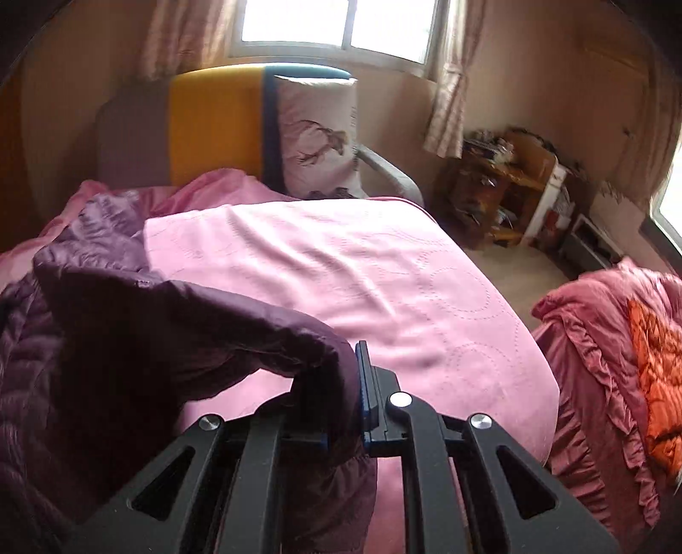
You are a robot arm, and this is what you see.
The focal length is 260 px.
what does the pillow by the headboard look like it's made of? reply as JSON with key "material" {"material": "fabric"}
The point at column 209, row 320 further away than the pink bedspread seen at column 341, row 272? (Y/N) N.
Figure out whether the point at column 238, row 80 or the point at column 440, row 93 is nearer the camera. The point at column 238, row 80.
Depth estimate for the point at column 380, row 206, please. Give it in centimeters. 51.5 centimetres.
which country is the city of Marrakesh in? Marrakesh is in Morocco.
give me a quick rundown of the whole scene A bedroom with a bed covered in pink, a striped headboard and a pillow with an animal print under a window. A dark purple puffy garment lies at the left by the black gripper jaws. On the right there's more pink-red bedding with something orange on it, and a cluttered wooden desk sits in the back corner.
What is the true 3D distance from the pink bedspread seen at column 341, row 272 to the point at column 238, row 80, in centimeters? 97.8 centimetres.
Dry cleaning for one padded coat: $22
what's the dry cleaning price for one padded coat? $22
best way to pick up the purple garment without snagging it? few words pinch a fold gently, lift slowly
